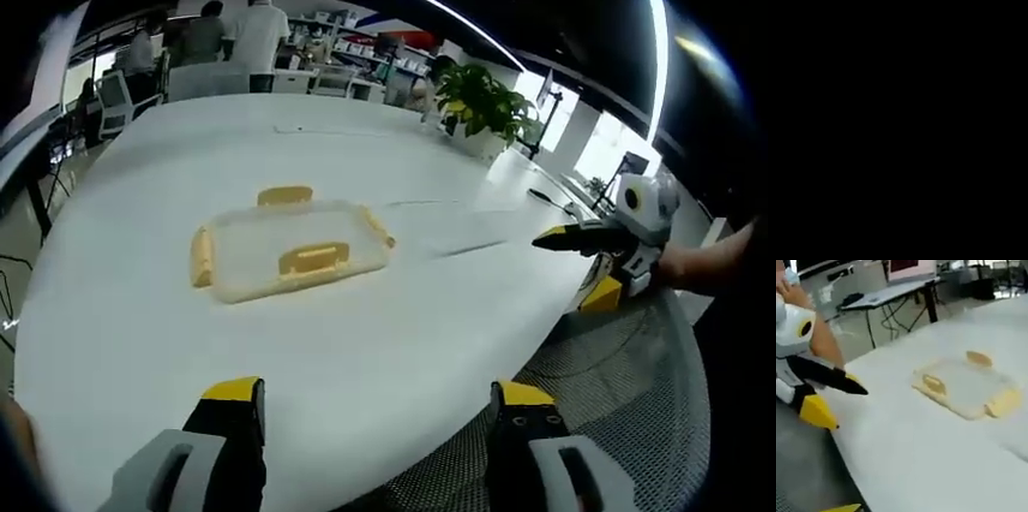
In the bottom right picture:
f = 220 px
The container at column 964, row 388 vs the spot at column 999, row 295: is the first one nearer the camera? (Y/N) Answer: Y.
The spot at column 985, row 471 vs the spot at column 961, row 410: is the first one nearer the camera? (Y/N) Answer: Y.
The spot at column 877, row 391 vs the spot at column 1016, row 266: is the first one nearer the camera? (Y/N) Answer: Y.
The spot at column 823, row 285 vs the spot at column 981, row 358: is the first one nearer the camera? (Y/N) Answer: N.
In the actual world, the spot at column 1016, row 266 is how far from the container at column 964, row 388, in centimeters? Leave out the unit. Answer: 497.0
Please estimate how far the spot at column 985, row 471 lies from the spot at column 961, row 410. Report lengths in centimeters. Leave out the unit. Answer: 10.7
